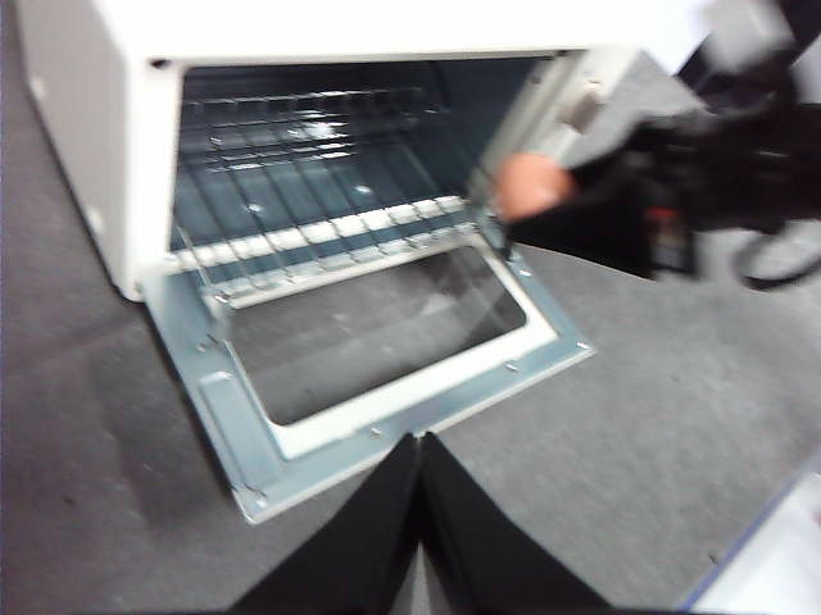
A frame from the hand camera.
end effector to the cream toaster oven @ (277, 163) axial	39.1 centimeters
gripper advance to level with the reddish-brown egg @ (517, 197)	28.1 centimeters
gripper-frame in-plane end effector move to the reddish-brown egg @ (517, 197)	right 6.3 centimeters; up 0.5 centimeters
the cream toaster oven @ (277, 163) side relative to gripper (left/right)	left
